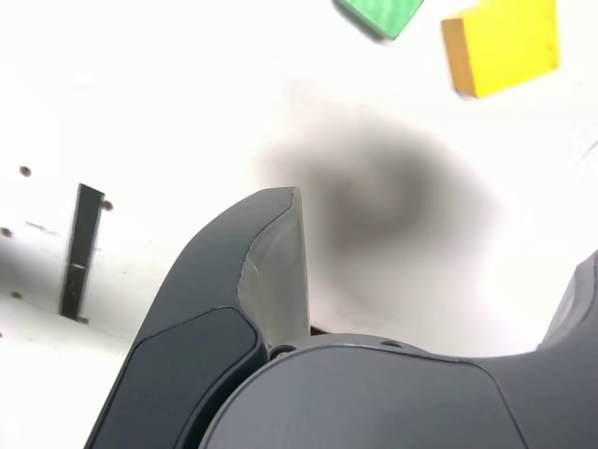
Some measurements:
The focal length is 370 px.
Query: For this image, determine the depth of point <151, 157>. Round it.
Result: approximately 0.26m
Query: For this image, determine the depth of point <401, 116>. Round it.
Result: approximately 0.23m
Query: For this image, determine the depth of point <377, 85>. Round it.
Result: approximately 0.23m
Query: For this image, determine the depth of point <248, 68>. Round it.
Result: approximately 0.23m
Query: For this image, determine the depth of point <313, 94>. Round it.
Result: approximately 0.23m
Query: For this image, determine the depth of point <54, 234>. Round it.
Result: approximately 0.30m
